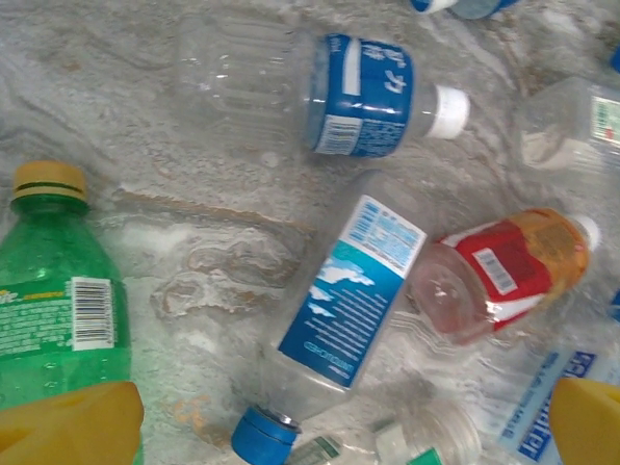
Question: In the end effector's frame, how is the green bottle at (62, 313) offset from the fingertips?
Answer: Left: 115 mm, then down: 23 mm, then forward: 68 mm.

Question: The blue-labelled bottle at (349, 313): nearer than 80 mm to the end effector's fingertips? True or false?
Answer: False.

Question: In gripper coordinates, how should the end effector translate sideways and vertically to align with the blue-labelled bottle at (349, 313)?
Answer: Right: 3 mm, then down: 42 mm.

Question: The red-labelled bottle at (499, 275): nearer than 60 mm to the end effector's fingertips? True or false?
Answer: False.

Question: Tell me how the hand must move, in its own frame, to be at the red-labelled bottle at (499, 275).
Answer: Right: 81 mm, then down: 31 mm, then forward: 117 mm.

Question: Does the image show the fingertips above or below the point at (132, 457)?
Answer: Above.

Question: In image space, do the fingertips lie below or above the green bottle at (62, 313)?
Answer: Below.

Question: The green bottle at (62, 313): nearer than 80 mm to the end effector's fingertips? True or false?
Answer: False.

